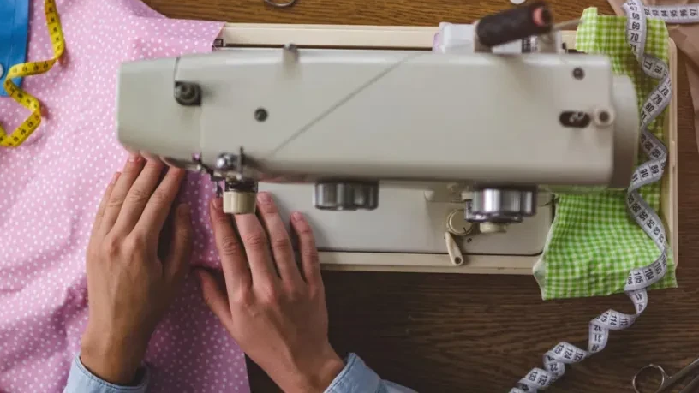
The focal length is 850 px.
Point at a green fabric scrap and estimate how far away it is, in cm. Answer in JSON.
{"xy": [605, 216], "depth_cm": 82.1}
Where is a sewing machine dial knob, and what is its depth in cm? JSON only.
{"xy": [501, 205], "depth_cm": 62.0}
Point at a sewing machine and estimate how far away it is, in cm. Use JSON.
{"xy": [391, 137], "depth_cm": 60.6}
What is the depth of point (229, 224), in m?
0.79
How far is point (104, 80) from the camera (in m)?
0.84
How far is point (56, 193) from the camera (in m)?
0.84
